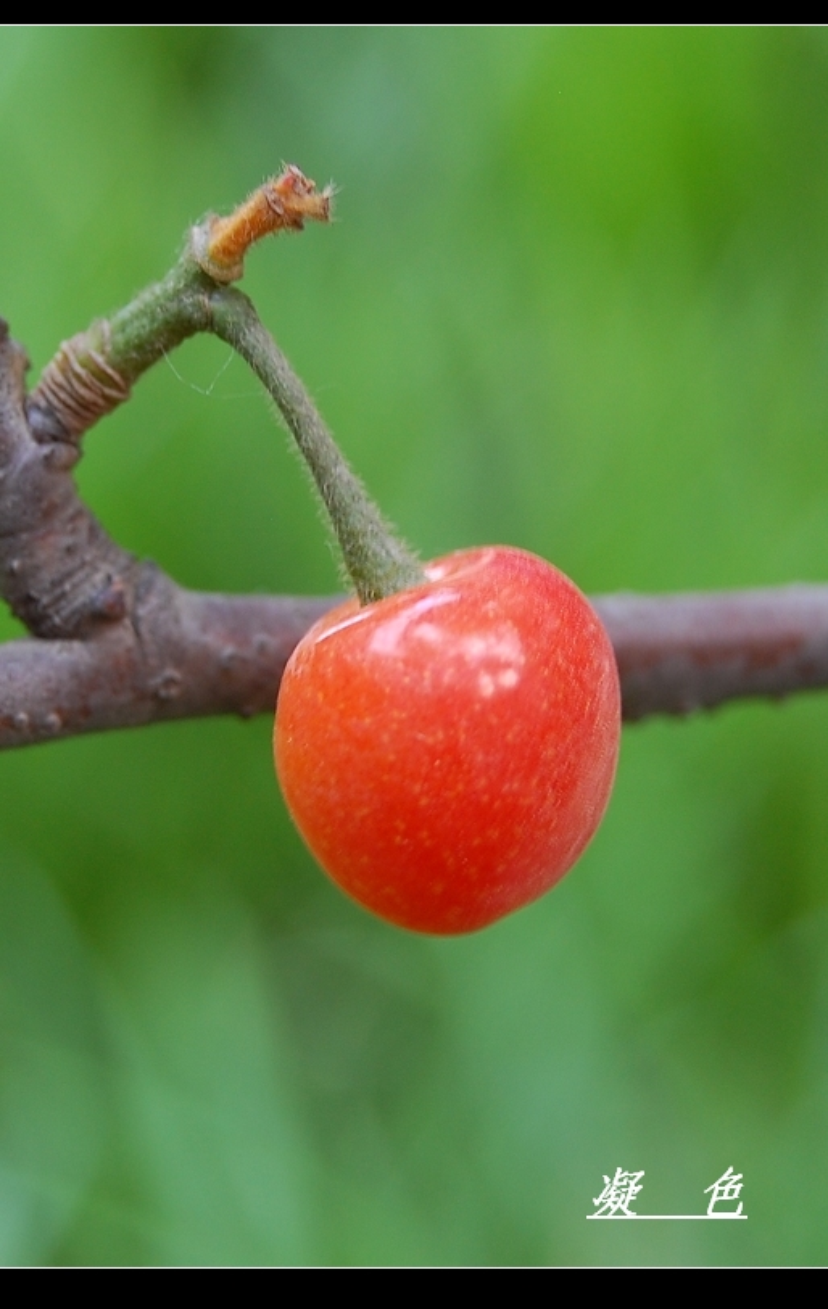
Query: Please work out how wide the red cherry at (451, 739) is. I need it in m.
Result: 0.013 meters
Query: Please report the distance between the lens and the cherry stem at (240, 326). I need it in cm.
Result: 6.9 centimeters
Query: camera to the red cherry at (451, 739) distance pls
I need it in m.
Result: 0.068 meters
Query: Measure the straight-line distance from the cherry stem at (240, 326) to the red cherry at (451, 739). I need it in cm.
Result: 1.7 centimeters
